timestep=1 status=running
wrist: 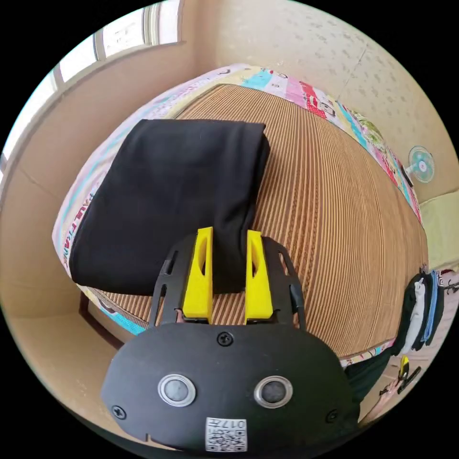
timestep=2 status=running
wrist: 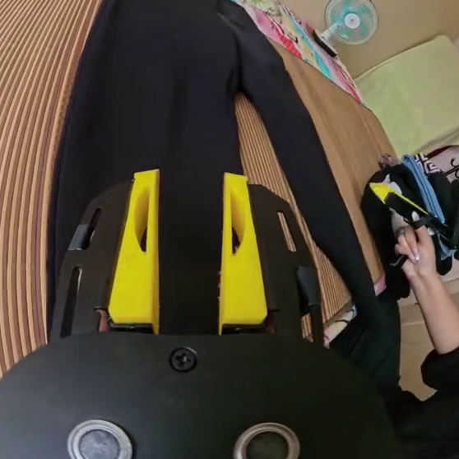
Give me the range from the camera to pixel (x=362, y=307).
About 37.0 centimeters from the camera.
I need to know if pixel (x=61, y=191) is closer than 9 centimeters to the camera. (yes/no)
No
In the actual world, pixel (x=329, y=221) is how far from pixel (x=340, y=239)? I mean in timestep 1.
Straight line: 2.9 centimeters.
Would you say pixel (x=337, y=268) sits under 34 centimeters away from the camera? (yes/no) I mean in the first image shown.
Yes
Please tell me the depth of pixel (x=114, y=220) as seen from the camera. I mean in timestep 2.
I'd estimate 8.6 centimeters.
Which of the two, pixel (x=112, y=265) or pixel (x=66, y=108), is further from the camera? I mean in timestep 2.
Probably pixel (x=66, y=108).
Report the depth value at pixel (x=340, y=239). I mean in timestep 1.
The depth is 14.7 centimeters.
